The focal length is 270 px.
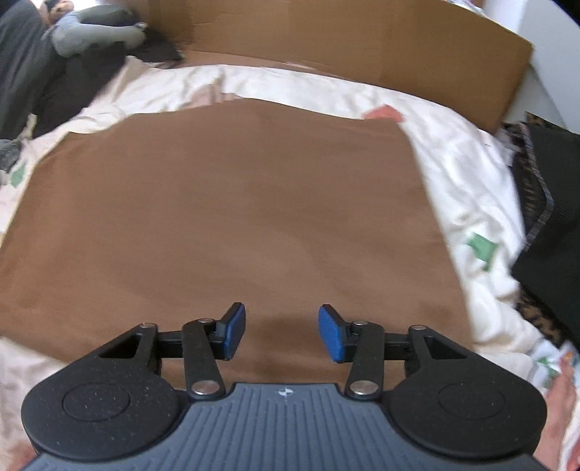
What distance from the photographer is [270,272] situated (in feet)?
0.757

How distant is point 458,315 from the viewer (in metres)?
0.201

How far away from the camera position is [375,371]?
0.064 meters

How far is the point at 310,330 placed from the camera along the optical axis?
8.06 inches

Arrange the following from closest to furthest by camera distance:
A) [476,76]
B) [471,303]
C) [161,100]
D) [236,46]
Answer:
[471,303] → [476,76] → [161,100] → [236,46]

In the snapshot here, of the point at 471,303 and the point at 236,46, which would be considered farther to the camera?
the point at 236,46

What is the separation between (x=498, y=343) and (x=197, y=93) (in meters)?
0.548

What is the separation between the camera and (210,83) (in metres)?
0.404

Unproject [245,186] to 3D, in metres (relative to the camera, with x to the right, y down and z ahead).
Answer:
(-0.041, -0.070, 0.281)

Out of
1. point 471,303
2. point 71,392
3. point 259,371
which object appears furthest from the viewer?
point 471,303

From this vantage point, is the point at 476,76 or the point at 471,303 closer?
the point at 471,303

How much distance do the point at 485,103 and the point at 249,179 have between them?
401 mm

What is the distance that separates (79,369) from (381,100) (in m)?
0.500

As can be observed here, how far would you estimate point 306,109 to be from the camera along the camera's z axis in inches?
13.69

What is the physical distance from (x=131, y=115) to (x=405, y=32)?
18.19 inches

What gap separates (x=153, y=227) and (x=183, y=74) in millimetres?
379

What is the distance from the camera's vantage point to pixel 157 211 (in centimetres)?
26.5

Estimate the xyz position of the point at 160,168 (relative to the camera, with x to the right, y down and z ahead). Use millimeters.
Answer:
(-149, -101, 294)

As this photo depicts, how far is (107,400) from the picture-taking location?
0.046 metres

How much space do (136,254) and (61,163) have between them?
26.2 cm

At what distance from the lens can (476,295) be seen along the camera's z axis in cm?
23.3

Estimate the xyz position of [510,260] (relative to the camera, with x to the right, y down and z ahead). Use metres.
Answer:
(0.274, 0.009, 0.250)

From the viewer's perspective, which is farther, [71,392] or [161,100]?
[161,100]
